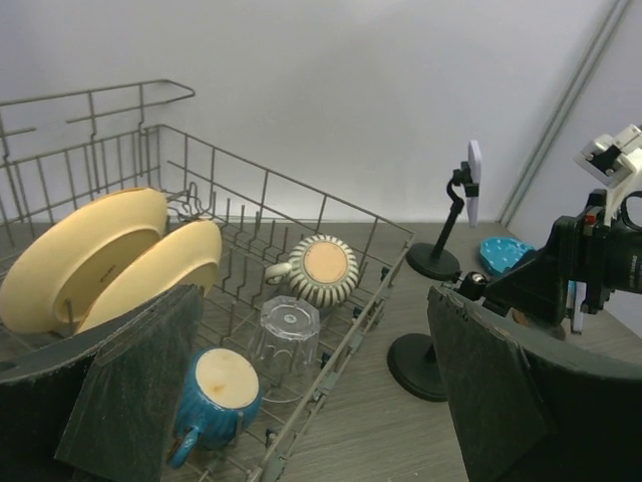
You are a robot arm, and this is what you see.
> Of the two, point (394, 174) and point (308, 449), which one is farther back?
point (394, 174)
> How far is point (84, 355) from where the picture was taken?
approximately 7.8 centimeters
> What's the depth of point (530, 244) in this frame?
approximately 102.6 centimeters
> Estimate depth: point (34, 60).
approximately 56.4 centimeters
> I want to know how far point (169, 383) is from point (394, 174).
approximately 83.2 centimeters
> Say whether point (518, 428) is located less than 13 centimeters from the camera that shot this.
yes
